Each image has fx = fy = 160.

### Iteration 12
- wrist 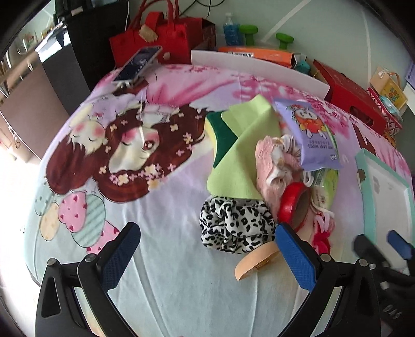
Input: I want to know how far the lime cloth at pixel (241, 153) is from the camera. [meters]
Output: Roughly 0.155 m

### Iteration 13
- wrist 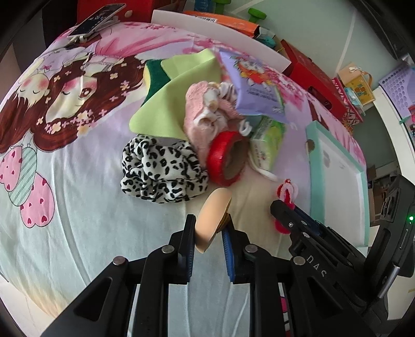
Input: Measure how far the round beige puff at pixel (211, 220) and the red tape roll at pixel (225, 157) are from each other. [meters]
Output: Roughly 0.067 m
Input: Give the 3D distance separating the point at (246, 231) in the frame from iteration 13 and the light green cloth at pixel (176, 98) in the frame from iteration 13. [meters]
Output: Roughly 0.154 m

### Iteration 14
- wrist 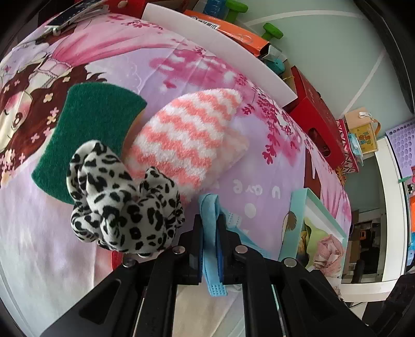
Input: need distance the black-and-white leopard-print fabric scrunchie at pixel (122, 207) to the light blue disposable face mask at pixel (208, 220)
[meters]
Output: Roughly 0.063 m
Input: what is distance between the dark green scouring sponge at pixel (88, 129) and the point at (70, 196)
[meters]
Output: Roughly 0.048 m
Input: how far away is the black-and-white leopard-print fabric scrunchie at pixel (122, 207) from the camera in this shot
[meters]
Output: Roughly 0.053 m

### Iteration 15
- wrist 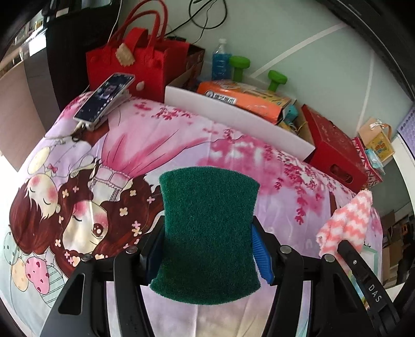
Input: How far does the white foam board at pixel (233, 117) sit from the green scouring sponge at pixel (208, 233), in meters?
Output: Roughly 0.315 m

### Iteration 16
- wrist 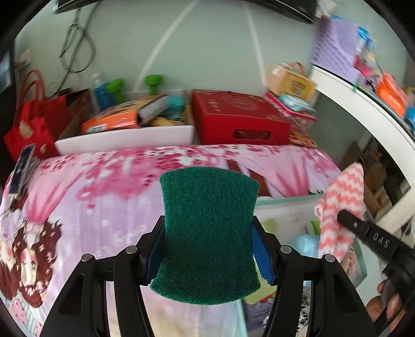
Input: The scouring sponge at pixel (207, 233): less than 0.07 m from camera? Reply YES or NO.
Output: NO
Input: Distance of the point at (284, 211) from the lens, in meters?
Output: Roughly 0.288 m
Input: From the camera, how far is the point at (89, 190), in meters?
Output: Roughly 0.257 m
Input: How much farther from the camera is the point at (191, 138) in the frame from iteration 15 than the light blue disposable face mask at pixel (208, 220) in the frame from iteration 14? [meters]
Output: 0.194 m
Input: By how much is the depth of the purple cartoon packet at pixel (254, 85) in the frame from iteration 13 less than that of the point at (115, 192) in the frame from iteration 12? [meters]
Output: 0.050 m

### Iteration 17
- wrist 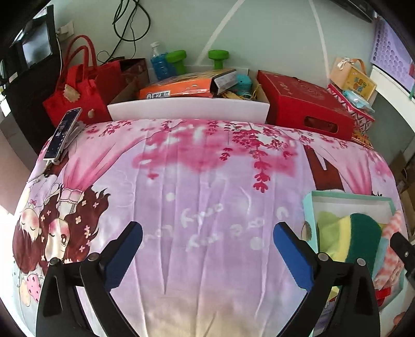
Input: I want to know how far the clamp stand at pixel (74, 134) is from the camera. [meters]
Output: Roughly 0.314 m
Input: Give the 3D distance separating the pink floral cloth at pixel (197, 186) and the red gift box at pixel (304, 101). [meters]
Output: Roughly 0.381 m
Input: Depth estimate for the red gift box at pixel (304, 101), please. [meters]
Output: Roughly 0.346 m
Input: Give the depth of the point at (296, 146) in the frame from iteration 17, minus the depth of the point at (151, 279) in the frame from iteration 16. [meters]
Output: 0.224 m
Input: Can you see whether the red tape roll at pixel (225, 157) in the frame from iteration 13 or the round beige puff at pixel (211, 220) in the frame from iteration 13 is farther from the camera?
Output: The red tape roll
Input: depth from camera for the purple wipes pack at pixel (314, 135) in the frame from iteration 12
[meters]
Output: Roughly 0.136 m
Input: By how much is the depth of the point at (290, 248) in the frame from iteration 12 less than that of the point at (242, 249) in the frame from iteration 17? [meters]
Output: 0.101 m
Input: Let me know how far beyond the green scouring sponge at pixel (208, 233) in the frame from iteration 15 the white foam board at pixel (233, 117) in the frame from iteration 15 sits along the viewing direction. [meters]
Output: Roughly 0.252 m
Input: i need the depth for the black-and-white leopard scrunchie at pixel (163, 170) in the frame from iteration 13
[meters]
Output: Roughly 0.113 m
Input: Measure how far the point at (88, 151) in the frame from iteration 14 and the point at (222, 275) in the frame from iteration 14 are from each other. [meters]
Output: Roughly 0.085 m
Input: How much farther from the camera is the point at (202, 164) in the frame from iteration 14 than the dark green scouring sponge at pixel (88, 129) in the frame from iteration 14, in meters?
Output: Roughly 0.039 m
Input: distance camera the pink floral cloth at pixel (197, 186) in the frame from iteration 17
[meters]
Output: Roughly 0.234 m
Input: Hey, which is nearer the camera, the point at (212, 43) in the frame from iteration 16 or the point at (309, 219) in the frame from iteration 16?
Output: The point at (309, 219) in the frame from iteration 16
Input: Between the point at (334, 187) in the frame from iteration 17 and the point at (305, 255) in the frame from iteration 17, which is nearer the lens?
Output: The point at (305, 255) in the frame from iteration 17
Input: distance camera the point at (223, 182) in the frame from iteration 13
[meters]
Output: Roughly 0.152 m
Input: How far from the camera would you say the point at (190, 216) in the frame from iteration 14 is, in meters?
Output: Roughly 0.142 m
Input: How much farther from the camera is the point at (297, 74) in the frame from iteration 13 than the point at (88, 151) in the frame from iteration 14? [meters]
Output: 0.319 m
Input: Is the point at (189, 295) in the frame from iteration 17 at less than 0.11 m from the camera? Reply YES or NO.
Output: NO
